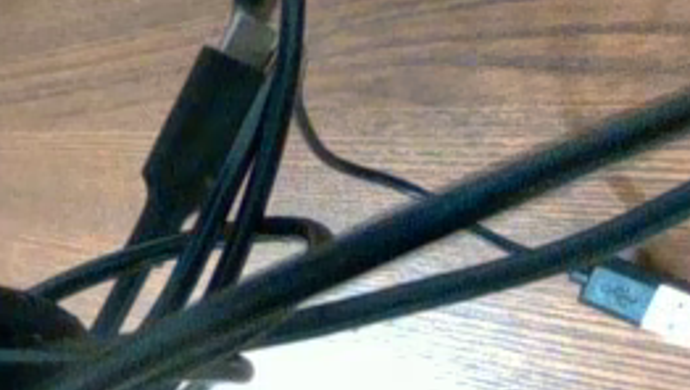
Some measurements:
Is it point (x=398, y=359) or point (x=551, y=230) that's closer to the camera?
Looks like point (x=551, y=230).
For point (x=283, y=359) and point (x=56, y=249), which is farther from the camera?
Point (x=56, y=249) is further.
If you measured straight from point (x=283, y=359) to point (x=362, y=75) with a ruler, what would you get?
They're about 108mm apart.
How far does the camera sit from point (x=362, y=75)?
That's 278mm.
Depth to point (x=6, y=156), please.
About 423mm from the camera.
